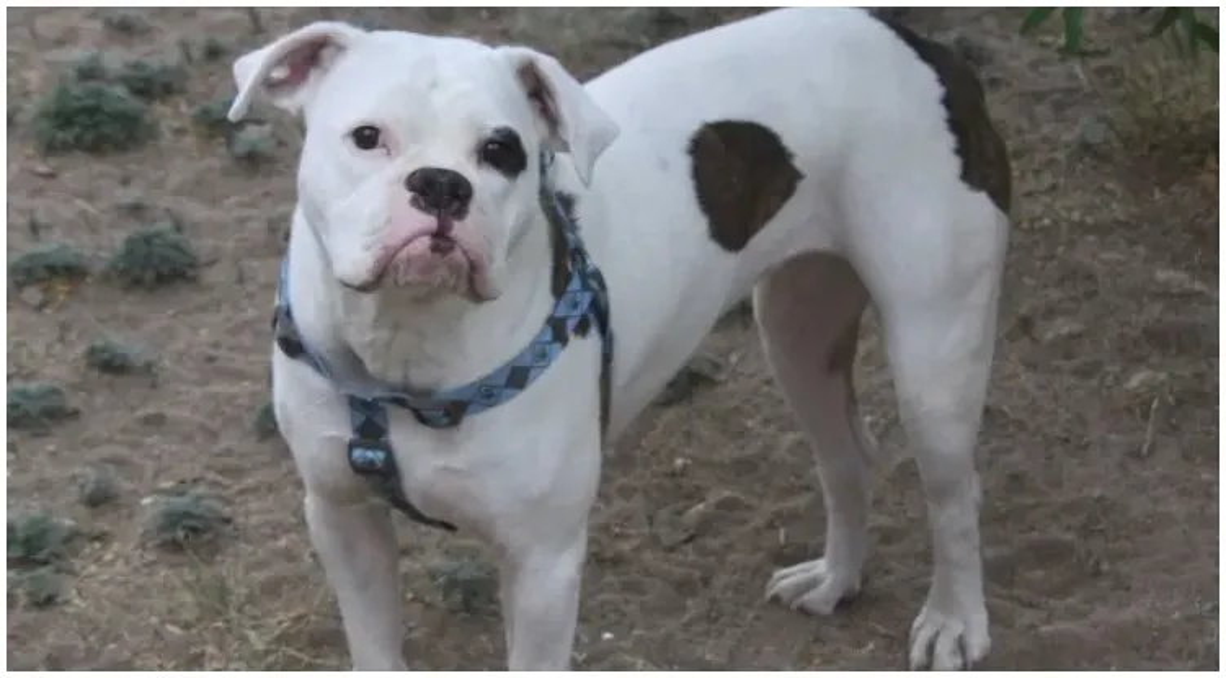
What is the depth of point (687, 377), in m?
6.05
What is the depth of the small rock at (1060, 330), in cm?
635.9
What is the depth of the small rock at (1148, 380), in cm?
608.6
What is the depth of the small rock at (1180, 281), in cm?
660.2
